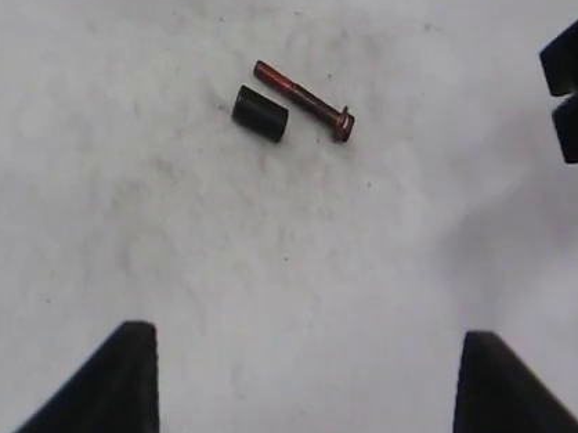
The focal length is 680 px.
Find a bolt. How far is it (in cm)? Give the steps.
Location: (340, 121)
Edges: (262, 60), (350, 130)
Apparent size = √((350 - 262)² + (130 - 60)²) = 112 px
Real size ≈ 6.1 cm
Distance from the camera = focal length × real size / apparent size = 680 × 6.1 / 112 = 37.0 cm
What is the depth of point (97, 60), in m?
0.345
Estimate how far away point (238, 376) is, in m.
0.301
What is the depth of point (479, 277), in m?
0.376
